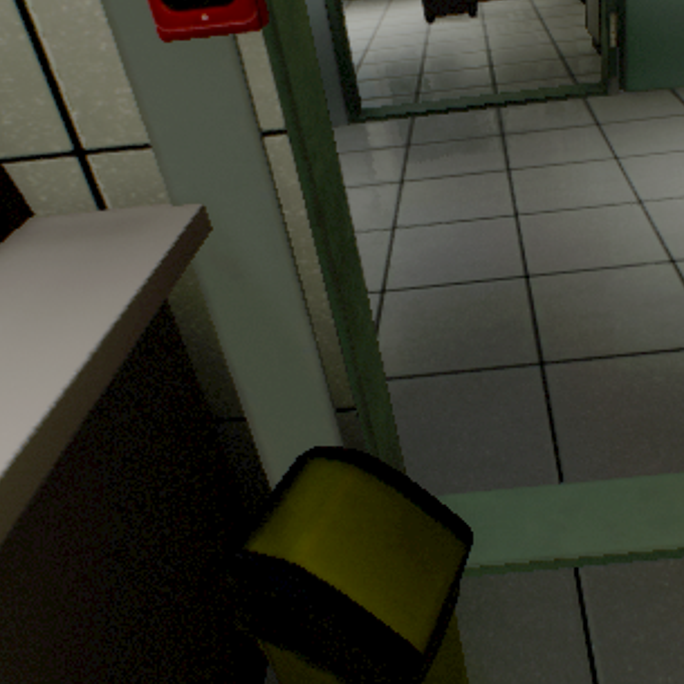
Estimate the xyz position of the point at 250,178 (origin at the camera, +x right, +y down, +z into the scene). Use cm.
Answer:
(-12, -23, 102)

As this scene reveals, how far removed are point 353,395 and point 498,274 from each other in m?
1.34

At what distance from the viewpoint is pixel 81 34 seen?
957 mm

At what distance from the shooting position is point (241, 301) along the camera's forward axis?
3.75 feet

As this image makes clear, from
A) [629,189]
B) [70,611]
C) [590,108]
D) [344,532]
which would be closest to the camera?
[70,611]

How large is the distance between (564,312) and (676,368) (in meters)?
0.42

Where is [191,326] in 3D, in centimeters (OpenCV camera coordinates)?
(-22, -3, 120)

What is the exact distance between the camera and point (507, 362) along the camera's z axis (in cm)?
202

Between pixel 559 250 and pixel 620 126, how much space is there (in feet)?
4.42

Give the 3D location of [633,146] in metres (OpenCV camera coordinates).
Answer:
(1.39, -0.93, 3.15)

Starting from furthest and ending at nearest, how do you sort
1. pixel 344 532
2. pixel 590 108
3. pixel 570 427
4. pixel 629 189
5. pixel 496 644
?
pixel 590 108
pixel 629 189
pixel 570 427
pixel 496 644
pixel 344 532

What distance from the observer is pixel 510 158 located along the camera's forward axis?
331cm

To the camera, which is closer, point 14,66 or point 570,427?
point 14,66

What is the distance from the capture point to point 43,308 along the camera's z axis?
868 millimetres

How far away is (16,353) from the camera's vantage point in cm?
79

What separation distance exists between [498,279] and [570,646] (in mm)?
1356

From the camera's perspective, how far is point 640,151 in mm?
3090

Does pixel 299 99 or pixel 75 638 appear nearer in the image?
pixel 75 638

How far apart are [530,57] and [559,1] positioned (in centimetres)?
218

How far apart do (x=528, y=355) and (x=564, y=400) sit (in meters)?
0.23

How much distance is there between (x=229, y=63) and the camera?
93 cm

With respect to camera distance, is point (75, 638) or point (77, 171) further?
point (77, 171)

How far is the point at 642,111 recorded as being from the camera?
3.53 m
